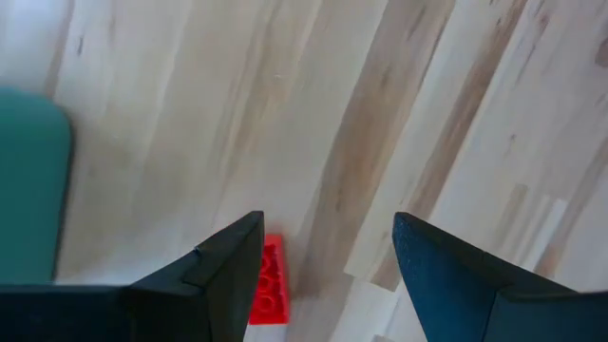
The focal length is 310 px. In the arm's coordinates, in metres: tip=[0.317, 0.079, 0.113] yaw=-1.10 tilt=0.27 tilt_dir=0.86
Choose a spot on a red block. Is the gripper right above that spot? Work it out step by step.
Red block: at (271, 300)
Where the gripper would land: (337, 181)
Gap right in the image: about -0.048 m
Gap up in the image: about -0.089 m
Image right, in the arm's axes = (cos(yaw), sin(yaw)) = (cos(-1.10), sin(-1.10)) = (0.454, -0.891)
Image up, in the arm's axes = (-sin(yaw), cos(yaw)) = (0.891, 0.454)
Move = gap right * image right + gap up * image up = -0.048 * (0.454, -0.891) + (-0.089) * (0.891, 0.454) = (-0.101, 0.002) m
Goal = tip + move = (0.317, 0.079) + (-0.101, 0.002) = (0.216, 0.081) m
Length of the move = sqrt((-0.101)^2 + 0.002^2) = 0.101 m
Lined up (within 0.02 m)? 0.101 >= 0.02, so no
